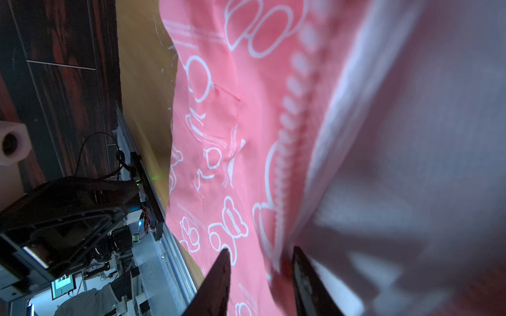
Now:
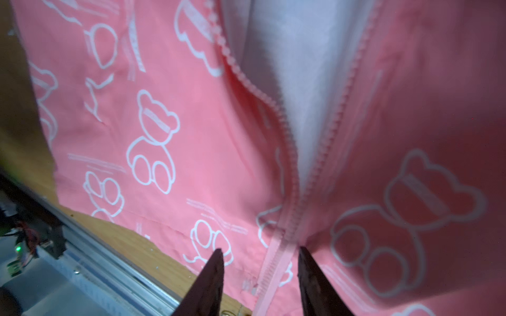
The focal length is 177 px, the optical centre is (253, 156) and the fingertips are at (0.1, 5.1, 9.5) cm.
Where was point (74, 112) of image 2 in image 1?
[187, 179]
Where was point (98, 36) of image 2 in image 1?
[211, 152]
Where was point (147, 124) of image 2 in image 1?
[226, 219]
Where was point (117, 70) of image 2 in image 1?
[217, 174]
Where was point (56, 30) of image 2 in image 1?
[189, 135]
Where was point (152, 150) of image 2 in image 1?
[224, 235]
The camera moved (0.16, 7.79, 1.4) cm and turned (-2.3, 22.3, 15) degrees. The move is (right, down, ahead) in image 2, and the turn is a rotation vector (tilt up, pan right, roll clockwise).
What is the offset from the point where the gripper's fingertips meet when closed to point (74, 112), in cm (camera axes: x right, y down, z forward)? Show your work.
Match in image 1: (187, 179)
Lens distortion: small
With the camera's turn undone = (187, 179) rotated by (2.3, -22.3, -15) degrees = (102, 208)
Shift in y = 208 - 112 = 96 px
Pixels from centre = 208 - 156 = 52 px
Depth = (focal length · move down - pixels from centre · move ahead) / shift = (177 · 7.79 - 52 · 1.4) / 96 = (1378.83 - 72.8) / 96 = 1306.03 / 96 = 13.6 cm
Right of the camera ≈ -13.8 cm
Down from the camera ≈ -3.2 cm
From the fingertips = (right, down, depth) - fingertips = (-13.8, -3.2, 13.6) - (0.1, 5.1, 9.5) = (-13.9, -8.3, 4.1) cm
Between the fingers? no
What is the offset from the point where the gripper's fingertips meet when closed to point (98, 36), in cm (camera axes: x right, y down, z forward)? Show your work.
Match in image 1: (211, 152)
Lens distortion: small
With the camera's turn undone = (211, 152) rotated by (2.3, -22.3, -15) degrees = (126, 167)
Shift in y = 167 - 36 = 131 px
Pixels from centre = 167 - 156 = 11 px
Depth = (focal length · move down - pixels from centre · move ahead) / shift = (177 · 7.79 - 11 · 1.4) / 131 = (1378.83 - 15.4) / 131 = 1363.43 / 131 = 10.4 cm
Right of the camera ≈ -9.1 cm
Down from the camera ≈ -6.6 cm
From the fingertips = (right, down, depth) - fingertips = (-9.1, -6.6, 10.4) - (0.1, 5.1, 9.5) = (-9.2, -11.7, 0.9) cm
Between the fingers? no
